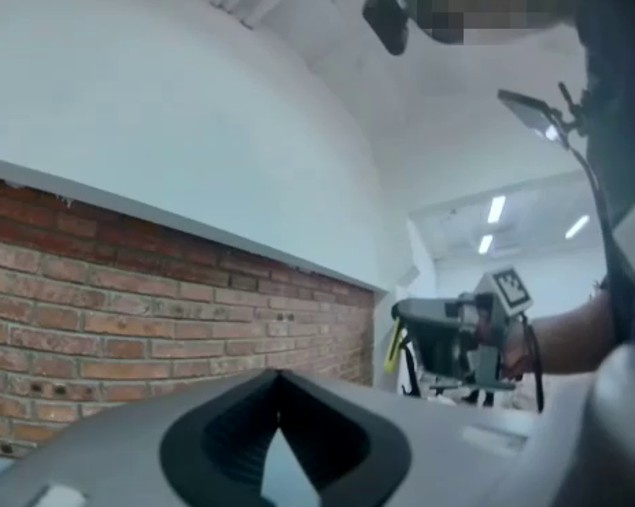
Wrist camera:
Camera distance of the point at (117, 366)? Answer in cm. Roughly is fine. Approximately 30 cm.
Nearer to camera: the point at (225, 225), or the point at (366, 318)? The point at (225, 225).
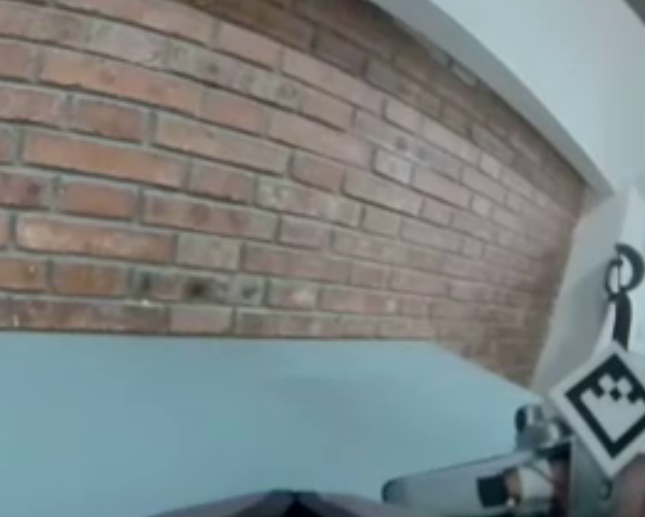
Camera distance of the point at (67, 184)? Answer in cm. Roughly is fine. Approximately 45 cm.
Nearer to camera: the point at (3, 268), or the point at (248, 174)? The point at (3, 268).
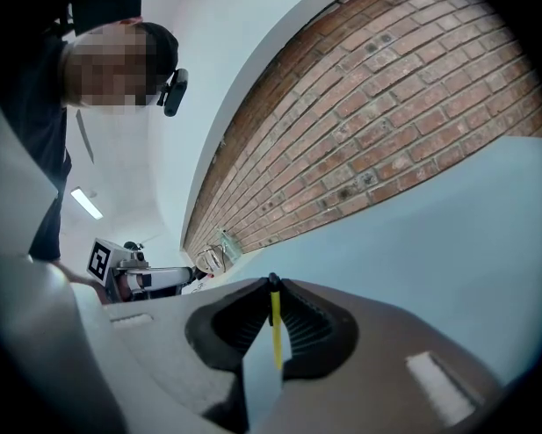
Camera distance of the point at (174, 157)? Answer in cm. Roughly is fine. Approximately 92 cm.
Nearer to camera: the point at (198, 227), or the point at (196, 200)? The point at (196, 200).
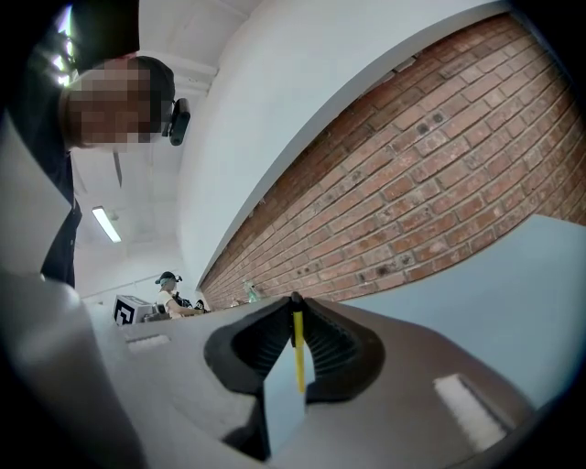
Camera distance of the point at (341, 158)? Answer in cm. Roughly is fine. Approximately 48 cm.
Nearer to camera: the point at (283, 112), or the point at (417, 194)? The point at (417, 194).
